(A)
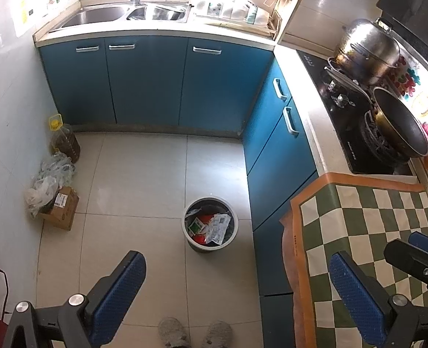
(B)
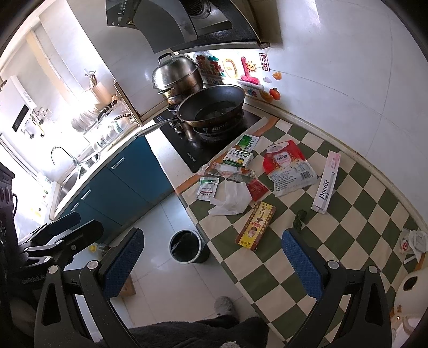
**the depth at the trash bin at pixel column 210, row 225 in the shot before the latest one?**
98.0cm

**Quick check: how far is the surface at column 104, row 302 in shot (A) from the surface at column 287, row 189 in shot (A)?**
75.7cm

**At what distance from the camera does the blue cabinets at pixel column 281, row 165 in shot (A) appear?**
82.9cm

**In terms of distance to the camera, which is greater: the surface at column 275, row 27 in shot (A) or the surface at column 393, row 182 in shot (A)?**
the surface at column 275, row 27 in shot (A)

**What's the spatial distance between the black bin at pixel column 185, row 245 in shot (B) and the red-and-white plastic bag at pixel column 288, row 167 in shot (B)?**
91.9cm

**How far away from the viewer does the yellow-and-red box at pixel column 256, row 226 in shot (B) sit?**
43.6cm

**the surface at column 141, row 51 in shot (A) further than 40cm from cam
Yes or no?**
yes

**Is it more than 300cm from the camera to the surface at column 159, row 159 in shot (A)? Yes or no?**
no

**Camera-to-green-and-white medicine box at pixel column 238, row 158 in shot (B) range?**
59.7cm

